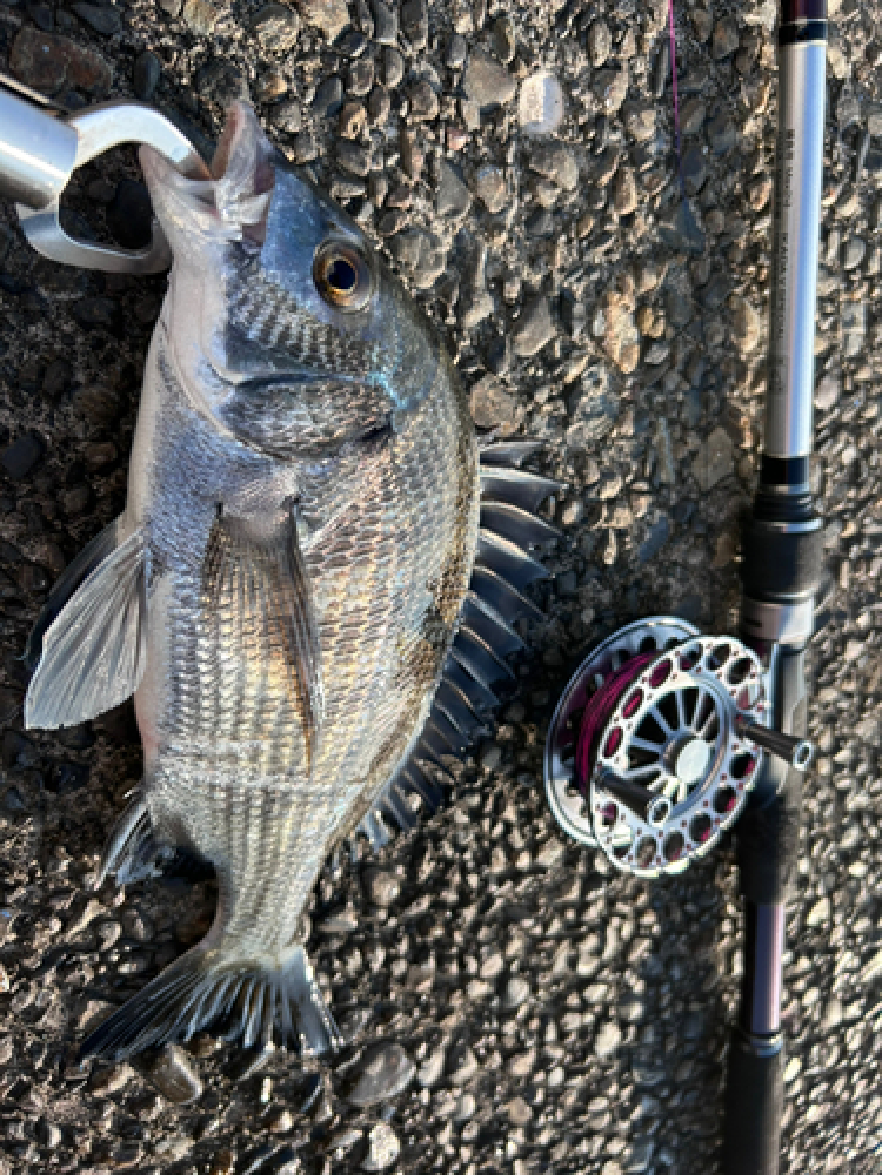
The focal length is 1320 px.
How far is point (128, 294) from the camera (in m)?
0.435
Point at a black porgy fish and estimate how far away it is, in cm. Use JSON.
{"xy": [281, 586], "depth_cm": 40.4}
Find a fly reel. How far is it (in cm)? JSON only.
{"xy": [659, 743], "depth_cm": 52.6}
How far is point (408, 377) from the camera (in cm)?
41.2
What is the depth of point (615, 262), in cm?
52.4
